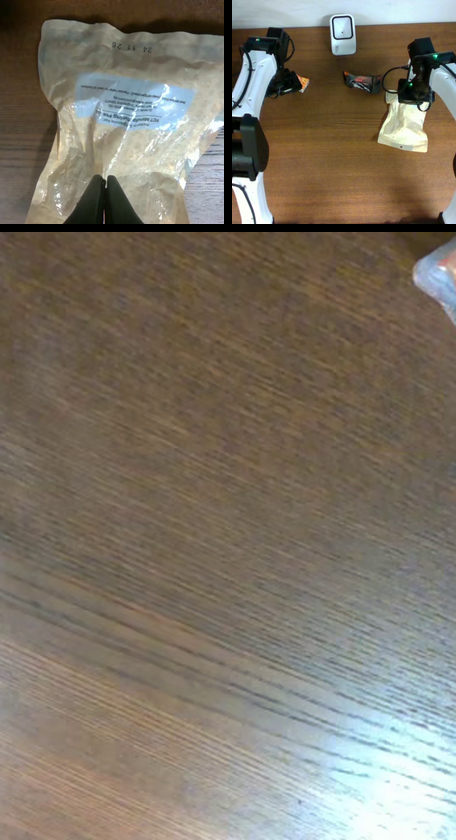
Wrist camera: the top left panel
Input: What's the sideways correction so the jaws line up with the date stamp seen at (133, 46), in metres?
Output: right 0.02 metres
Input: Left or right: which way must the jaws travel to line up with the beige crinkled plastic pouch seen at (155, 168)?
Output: right
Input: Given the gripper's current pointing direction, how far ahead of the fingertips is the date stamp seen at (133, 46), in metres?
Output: approx. 0.07 metres
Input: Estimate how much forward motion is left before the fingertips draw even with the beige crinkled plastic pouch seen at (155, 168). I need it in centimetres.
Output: approx. 5 centimetres
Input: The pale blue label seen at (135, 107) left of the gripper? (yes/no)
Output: no
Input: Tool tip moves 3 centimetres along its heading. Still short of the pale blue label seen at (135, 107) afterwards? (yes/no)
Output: yes
